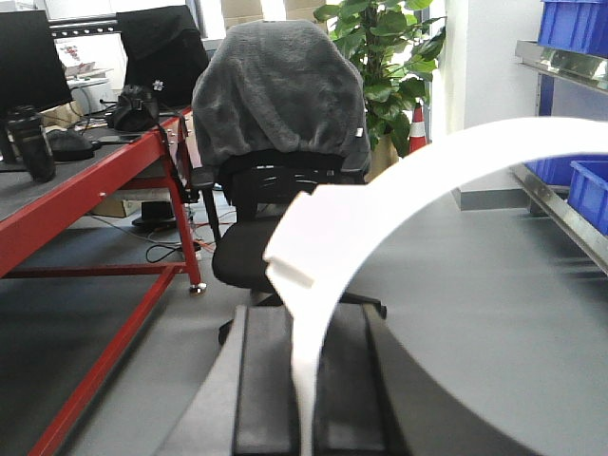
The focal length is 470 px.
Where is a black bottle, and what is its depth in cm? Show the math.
Location: (24, 123)
Endpoints: (20, 107), (41, 182)
Span in the image = sqrt((41 - 20)^2 + (182 - 107)^2) = 78 px
True span ≈ 21.1 cm
Depth = focal length * true span / span in the image = 470 * 21.1 / 78 = 127.1 cm
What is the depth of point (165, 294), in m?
2.159
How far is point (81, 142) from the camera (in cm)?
154.7
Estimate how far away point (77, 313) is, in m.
2.092
